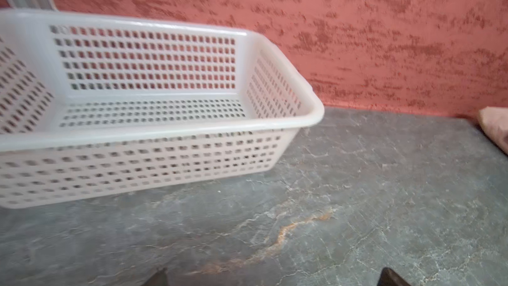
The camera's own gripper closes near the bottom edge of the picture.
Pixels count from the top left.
Input: Operator question: is the white perforated basket at (x=170, y=130) on the right of the gripper?
(A) No
(B) Yes
Output: A
Input: How far back from the lens is the white perforated basket at (x=170, y=130)?
(A) 16 centimetres
(B) 9 centimetres
(C) 28 centimetres
(D) 48 centimetres
Output: A
